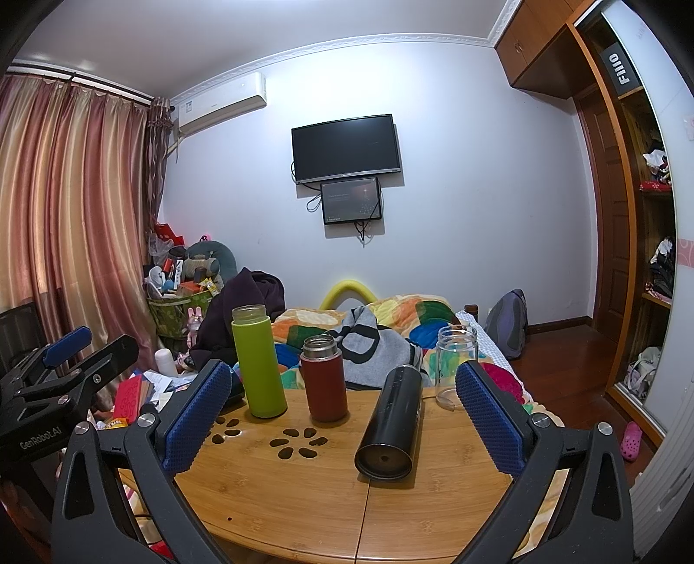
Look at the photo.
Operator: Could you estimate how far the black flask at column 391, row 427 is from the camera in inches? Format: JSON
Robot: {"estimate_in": 10.3}
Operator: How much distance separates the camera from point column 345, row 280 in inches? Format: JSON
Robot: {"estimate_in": 76.7}
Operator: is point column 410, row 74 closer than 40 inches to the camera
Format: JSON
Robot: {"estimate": false}
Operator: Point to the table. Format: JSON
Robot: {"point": [347, 512]}
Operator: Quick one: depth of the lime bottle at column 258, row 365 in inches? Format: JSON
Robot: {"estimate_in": 15.0}
